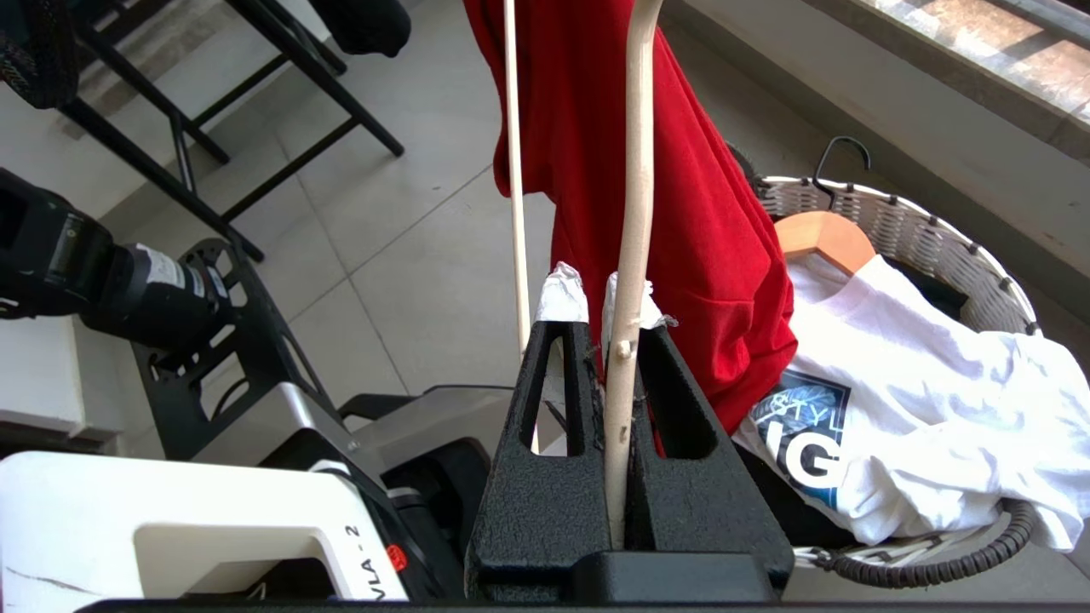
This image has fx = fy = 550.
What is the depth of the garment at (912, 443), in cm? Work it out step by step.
Physical size ≈ 18.8 cm
Opposite edges: (864, 542), (968, 329)
Size in pixels = sqrt((968 - 864)^2 + (542 - 329)^2) = 237 px
Distance from the camera = focal length * physical size / size in pixels = 550 * 18.8 / 237 = 43.6 cm
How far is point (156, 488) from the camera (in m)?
0.286
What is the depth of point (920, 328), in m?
0.455
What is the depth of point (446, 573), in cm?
47.3
